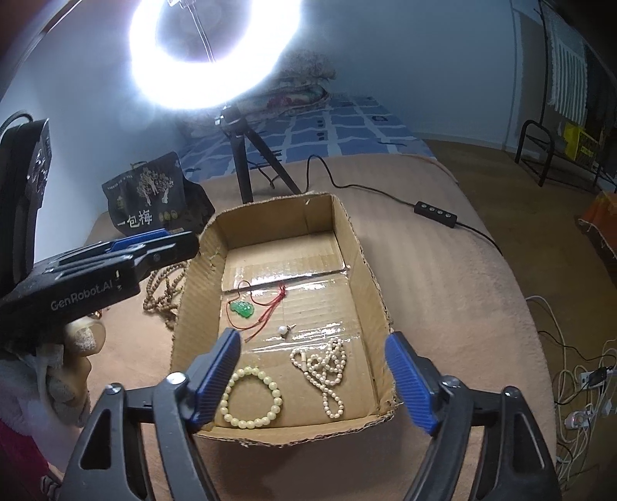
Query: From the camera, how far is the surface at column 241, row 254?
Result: Its depth is about 32.1 cm.
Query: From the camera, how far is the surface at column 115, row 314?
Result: Its depth is about 29.1 cm.
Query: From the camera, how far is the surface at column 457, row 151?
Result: Its depth is about 126.0 cm.
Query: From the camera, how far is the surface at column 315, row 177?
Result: Its depth is about 45.0 cm.
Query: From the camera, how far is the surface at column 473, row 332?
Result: Its depth is about 20.6 cm.
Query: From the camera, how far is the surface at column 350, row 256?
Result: Its depth is about 25.7 cm.
